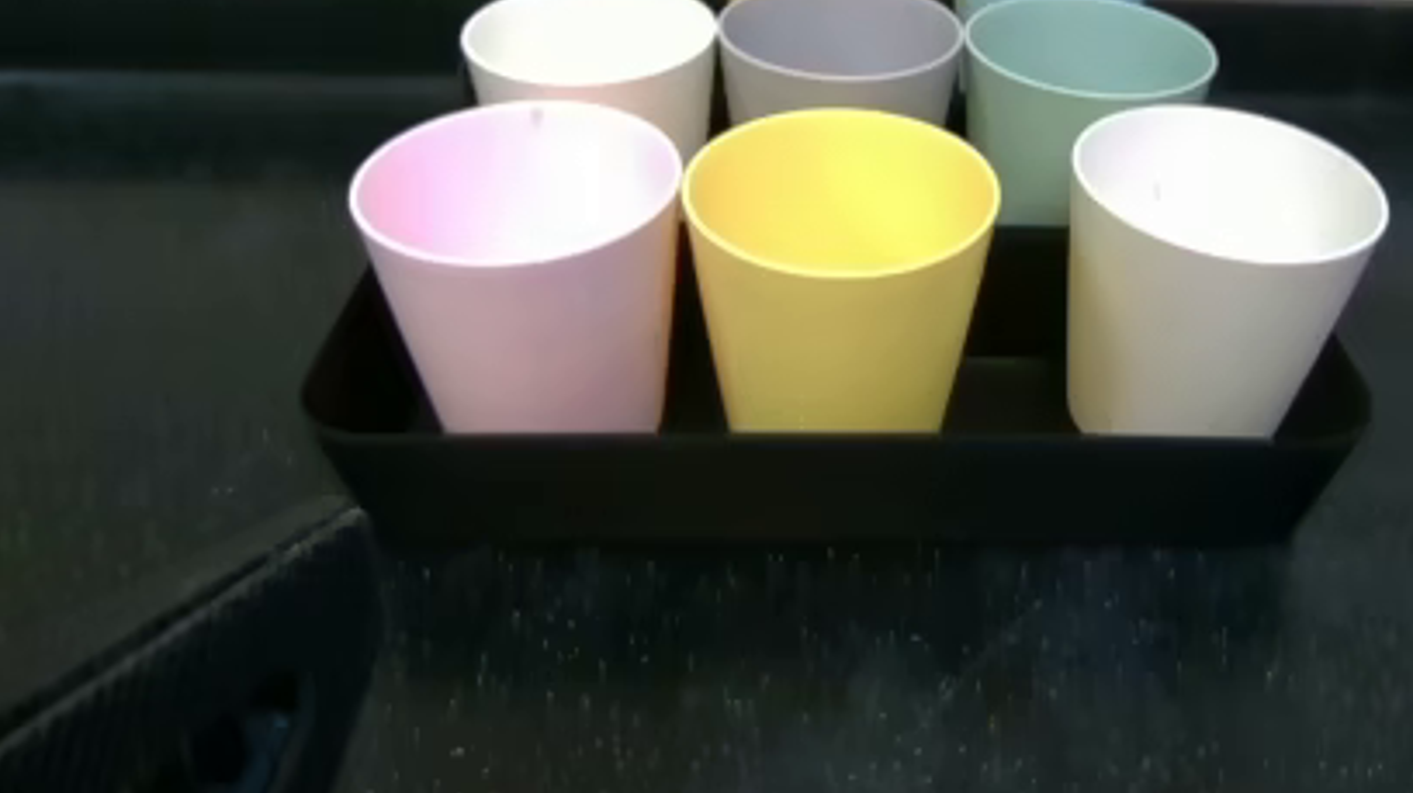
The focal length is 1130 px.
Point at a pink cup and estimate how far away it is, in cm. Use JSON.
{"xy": [521, 264], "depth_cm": 22.9}
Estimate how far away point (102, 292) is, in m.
0.36
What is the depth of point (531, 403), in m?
0.26
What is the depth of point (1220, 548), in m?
0.29
